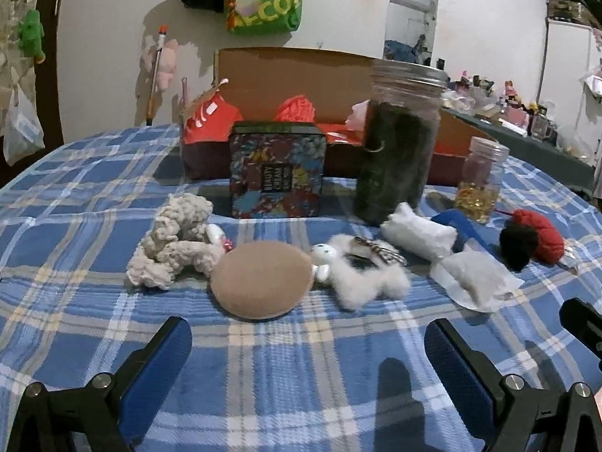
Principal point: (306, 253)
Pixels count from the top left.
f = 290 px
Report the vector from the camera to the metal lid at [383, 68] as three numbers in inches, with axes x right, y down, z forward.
2.1, -4.5, 6.3
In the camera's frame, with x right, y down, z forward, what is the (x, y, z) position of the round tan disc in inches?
-0.8, 0.8, 5.6
